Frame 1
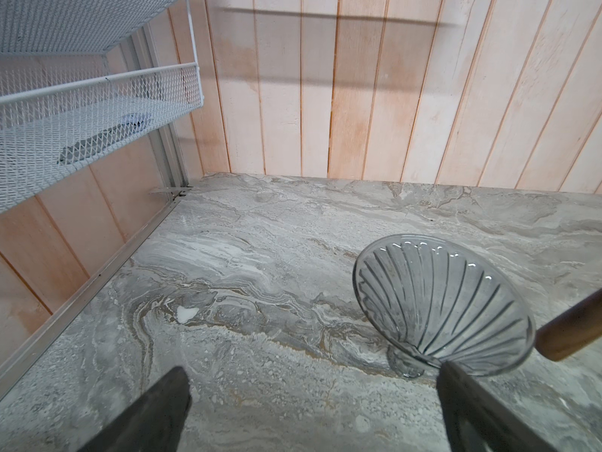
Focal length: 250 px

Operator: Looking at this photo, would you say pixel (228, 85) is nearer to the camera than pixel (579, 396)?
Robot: No
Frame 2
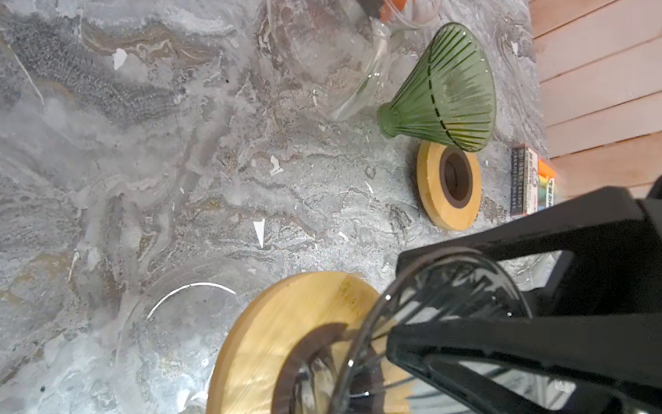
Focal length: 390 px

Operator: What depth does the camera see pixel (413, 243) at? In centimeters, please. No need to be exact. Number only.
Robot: 40
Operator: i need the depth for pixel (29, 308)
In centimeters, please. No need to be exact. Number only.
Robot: 18
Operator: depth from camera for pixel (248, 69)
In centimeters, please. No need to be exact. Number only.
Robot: 30
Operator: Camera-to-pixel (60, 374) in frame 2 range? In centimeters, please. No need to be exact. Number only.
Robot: 19
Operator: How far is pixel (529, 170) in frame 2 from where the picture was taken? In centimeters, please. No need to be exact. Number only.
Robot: 56
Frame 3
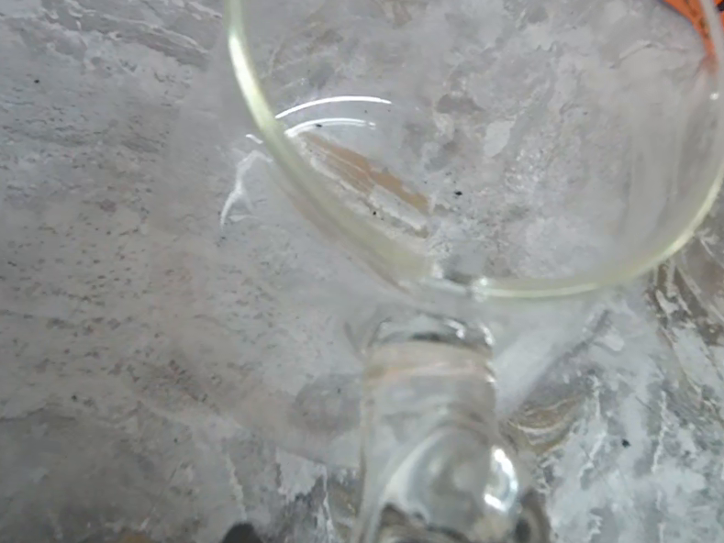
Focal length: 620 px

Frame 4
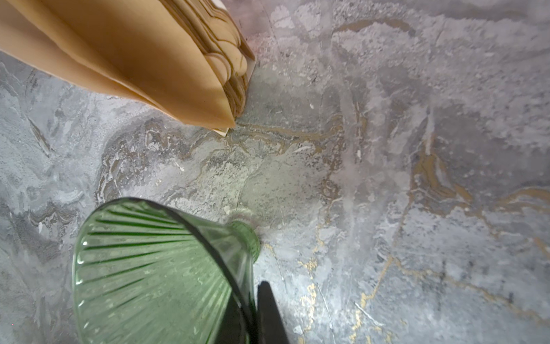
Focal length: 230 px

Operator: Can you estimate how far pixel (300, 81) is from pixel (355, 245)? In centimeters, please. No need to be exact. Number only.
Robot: 10
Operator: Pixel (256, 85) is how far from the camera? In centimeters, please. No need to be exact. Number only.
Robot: 15
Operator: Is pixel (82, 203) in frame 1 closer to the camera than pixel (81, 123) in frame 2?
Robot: No
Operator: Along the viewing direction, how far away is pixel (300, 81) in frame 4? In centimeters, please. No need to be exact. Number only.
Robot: 14
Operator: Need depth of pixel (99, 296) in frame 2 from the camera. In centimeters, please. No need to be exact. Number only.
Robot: 20
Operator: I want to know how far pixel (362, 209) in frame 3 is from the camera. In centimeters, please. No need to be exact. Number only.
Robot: 19
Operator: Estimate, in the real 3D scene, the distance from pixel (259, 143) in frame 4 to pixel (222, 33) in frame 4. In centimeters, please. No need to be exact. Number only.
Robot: 6
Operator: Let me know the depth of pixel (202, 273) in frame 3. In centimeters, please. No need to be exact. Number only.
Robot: 18
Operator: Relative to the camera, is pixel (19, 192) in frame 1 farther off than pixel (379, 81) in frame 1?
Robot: No
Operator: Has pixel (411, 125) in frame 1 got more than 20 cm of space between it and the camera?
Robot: Yes
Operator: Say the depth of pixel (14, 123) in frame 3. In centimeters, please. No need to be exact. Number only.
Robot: 18
